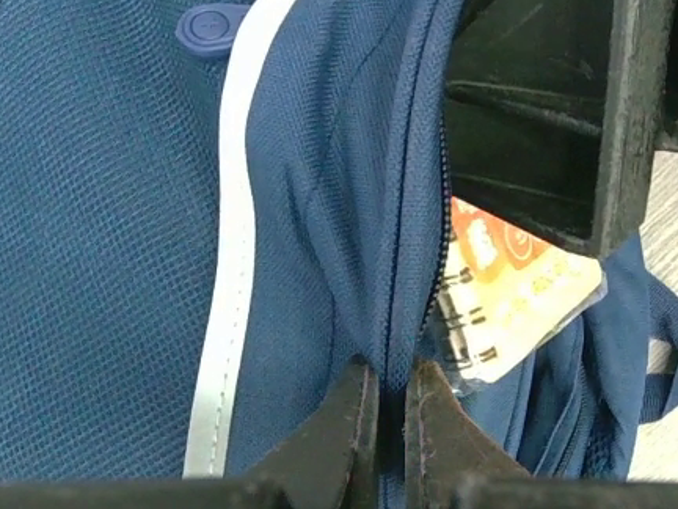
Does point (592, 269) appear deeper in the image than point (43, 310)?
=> Yep
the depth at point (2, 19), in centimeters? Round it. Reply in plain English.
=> It's 19 centimetres away.
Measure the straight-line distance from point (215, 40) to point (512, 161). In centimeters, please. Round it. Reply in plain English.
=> 9 centimetres or so.
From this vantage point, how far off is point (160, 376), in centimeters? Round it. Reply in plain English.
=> Maybe 18 centimetres.
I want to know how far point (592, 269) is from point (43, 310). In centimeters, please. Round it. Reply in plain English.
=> About 17 centimetres.
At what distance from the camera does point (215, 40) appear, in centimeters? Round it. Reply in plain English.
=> Roughly 19 centimetres.
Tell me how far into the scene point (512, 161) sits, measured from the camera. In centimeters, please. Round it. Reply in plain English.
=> The depth is 14 centimetres.
